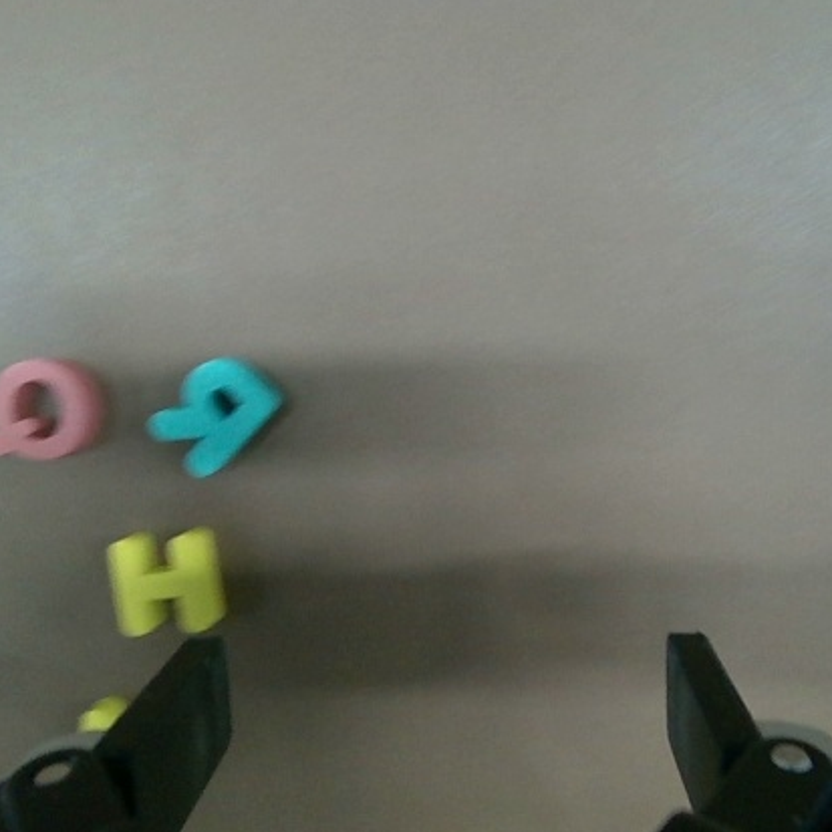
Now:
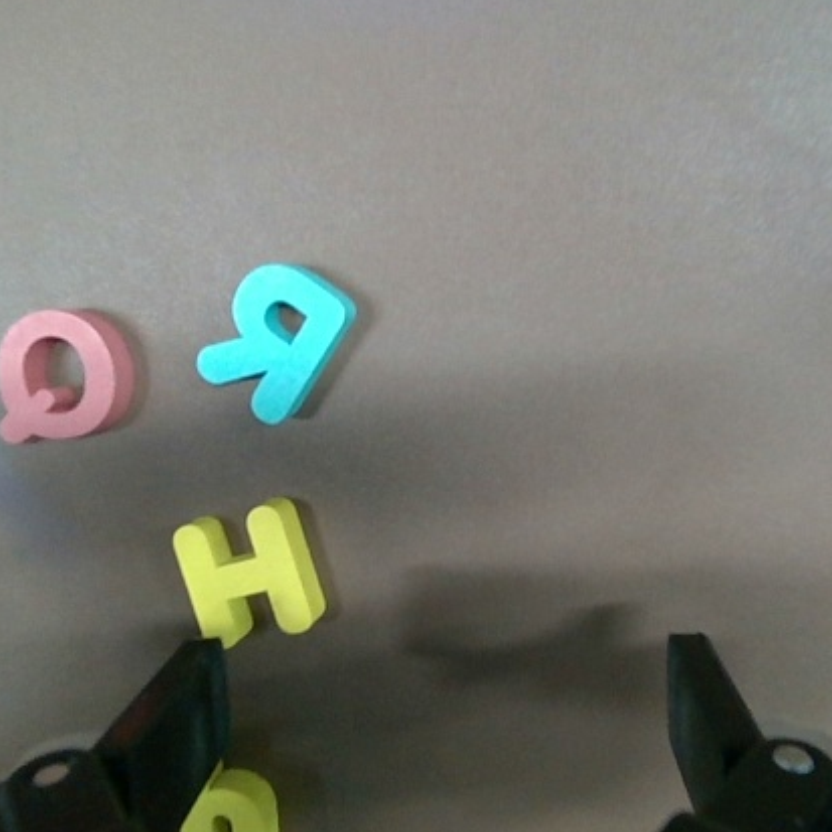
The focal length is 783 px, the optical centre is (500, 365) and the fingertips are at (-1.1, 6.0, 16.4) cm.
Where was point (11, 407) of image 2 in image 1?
out of view
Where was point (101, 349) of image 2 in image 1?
[77, 395]
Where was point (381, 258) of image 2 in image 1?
[313, 361]
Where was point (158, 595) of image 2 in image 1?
[91, 586]
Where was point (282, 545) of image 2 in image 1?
[198, 564]
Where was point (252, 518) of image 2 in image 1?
[175, 542]
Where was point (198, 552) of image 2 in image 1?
[126, 562]
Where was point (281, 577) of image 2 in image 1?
[192, 587]
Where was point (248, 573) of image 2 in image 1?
[165, 582]
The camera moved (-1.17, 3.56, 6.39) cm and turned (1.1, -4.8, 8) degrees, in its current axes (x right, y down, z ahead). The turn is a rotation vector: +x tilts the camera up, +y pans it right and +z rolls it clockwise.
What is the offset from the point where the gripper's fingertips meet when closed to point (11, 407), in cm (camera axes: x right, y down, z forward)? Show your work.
Same point in image 1: out of view, so can't triangulate
Estimated depth ≈ 19.0 cm
Right of the camera = (x - centre x) * depth / focal length = (11 - 500) * 19.0 / 783 = -11.9 cm
Down from the camera = (y - centre y) * depth / focal length = (407 - 365) * 19.0 / 783 = 1.0 cm
From the fingertips = (right, down, depth) - fingertips = (-11.9, 1.0, 19.0) - (-1.1, 6.0, 16.4) = (-10.8, -5.0, 2.6) cm
Would the fingertips close on that exact spot? no
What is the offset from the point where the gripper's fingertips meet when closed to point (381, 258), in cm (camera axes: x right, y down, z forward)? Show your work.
Same point in image 1: (313, 361)
Lens distortion: small
With the camera's turn undone = (313, 361) rotated by (-1.1, 4.8, -8) degrees = (383, 397)
Shift in y = 397 - 258 = 139 px
Pixels from centre = 397 - 365 = 32 px
Depth = (focal length * move down - pixels from centre * move ahead) / shift = (783 * 3.56 - 32 * 6.39) / 139 = (2787.48 - 204.48) / 139 = 2583 / 139 = 18.6 cm
Right of the camera = (x - centre x) * depth / focal length = (381 - 500) * 18.6 / 783 = -2.8 cm
Down from the camera = (y - centre y) * depth / focal length = (258 - 365) * 18.6 / 783 = -2.5 cm
From the fingertips = (right, down, depth) - fingertips = (-2.8, -2.5, 18.6) - (-1.1, 6.0, 16.4) = (-1.7, -8.5, 2.2) cm
Would the fingertips close on that exact spot? no
